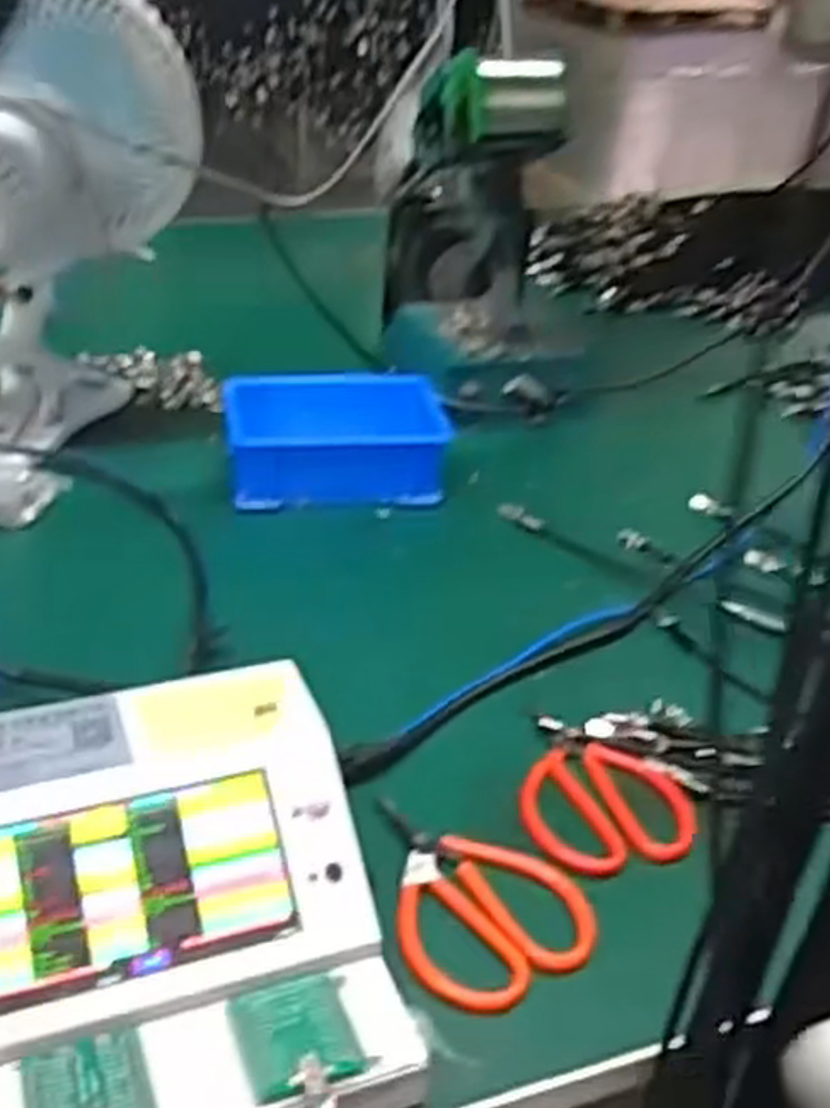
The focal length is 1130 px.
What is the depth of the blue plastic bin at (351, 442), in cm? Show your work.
Opposite edges: (225, 444), (451, 437)
True span ≈ 15.4 cm
Span in pixels = √((451 - 225)² + (444 - 437)²) = 226 px
Depth = focal length · true span / span in pixels = 1130 · 15.4 / 226 = 77.0 cm
